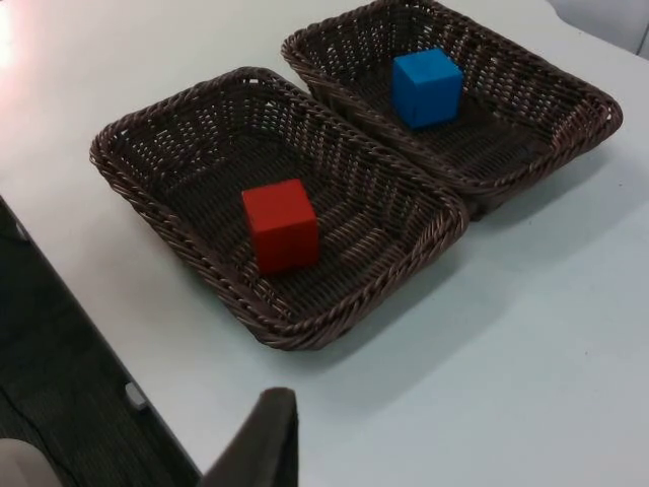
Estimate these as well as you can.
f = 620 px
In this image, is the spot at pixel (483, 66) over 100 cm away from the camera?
no
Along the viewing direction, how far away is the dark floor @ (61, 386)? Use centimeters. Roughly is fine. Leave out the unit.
127
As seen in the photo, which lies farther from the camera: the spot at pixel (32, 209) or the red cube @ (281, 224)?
spot at pixel (32, 209)
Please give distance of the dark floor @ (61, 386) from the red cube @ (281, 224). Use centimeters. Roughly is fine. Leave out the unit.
100
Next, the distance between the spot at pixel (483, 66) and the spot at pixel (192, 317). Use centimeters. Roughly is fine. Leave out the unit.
39
